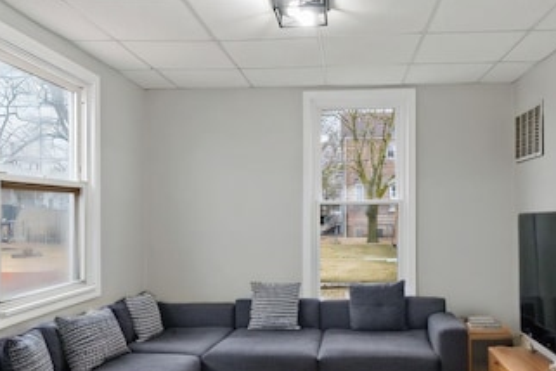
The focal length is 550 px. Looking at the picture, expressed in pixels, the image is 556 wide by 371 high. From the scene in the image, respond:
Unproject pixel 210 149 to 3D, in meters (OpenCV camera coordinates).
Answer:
(-0.60, -0.32, 5.14)

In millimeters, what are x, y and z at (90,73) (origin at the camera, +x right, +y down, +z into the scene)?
(-1329, -794, 4133)

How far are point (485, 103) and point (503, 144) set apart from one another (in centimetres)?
40

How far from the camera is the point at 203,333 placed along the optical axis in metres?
4.56

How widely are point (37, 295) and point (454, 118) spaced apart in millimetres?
3585

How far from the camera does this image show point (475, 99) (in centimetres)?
486

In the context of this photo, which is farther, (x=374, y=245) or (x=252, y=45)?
(x=374, y=245)

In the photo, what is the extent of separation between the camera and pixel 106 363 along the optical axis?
145 inches

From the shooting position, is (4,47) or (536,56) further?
(536,56)

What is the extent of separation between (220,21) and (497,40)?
1.81 m

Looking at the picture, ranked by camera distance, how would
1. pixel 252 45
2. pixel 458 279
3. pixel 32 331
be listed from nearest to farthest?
pixel 32 331
pixel 252 45
pixel 458 279

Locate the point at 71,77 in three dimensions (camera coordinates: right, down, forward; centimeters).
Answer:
(-139, -73, 394)

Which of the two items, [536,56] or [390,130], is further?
[390,130]

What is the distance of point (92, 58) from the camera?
420cm

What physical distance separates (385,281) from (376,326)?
57cm

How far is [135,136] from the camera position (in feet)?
16.4

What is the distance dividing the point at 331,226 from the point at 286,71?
1.45m

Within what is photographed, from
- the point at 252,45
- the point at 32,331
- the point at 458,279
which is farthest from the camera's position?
the point at 458,279

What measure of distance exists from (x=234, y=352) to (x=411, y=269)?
5.81ft

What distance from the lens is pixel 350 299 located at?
4621mm

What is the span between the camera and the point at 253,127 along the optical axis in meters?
5.10

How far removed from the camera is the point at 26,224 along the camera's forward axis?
3.59 m

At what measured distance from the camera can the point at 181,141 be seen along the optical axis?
17.0ft
